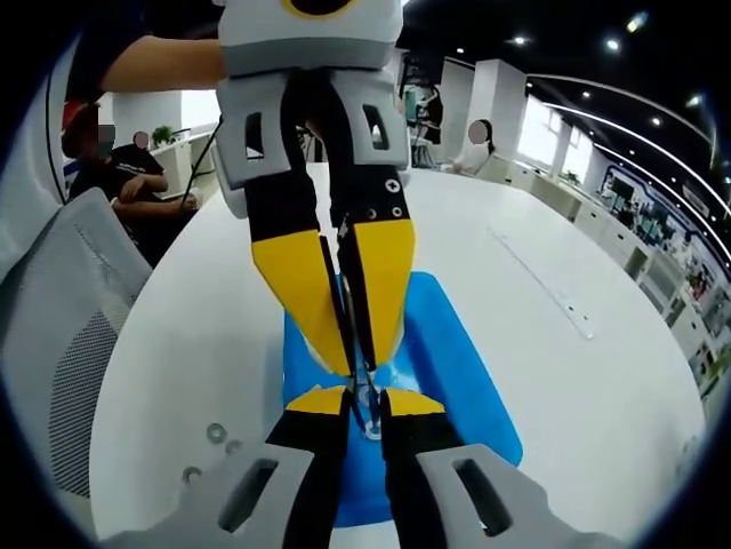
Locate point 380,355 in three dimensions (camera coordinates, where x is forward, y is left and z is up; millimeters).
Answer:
(78, -4, -25)

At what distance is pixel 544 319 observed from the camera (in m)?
0.251

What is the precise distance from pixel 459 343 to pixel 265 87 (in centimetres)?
18.9

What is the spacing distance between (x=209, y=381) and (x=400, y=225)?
0.612ft

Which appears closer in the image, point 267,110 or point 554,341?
point 267,110

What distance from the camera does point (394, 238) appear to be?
7.8 cm

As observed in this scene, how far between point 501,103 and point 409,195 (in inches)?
161.12

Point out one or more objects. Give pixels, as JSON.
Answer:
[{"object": "grey mesh chair", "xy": [63, 332]}, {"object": "thin metal tweezers", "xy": [371, 407]}]

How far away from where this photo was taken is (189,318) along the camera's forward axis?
196mm

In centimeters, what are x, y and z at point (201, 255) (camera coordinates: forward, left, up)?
(27.6, 22.9, 3.4)

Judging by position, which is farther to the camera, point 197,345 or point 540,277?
point 540,277

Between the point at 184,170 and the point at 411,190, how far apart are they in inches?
134.09

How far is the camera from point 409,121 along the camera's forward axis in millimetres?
1601

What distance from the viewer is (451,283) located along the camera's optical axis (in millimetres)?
289

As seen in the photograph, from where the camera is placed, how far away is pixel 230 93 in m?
0.067

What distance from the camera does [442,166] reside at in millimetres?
2013

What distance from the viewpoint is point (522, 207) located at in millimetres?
648

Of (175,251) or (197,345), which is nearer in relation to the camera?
(197,345)
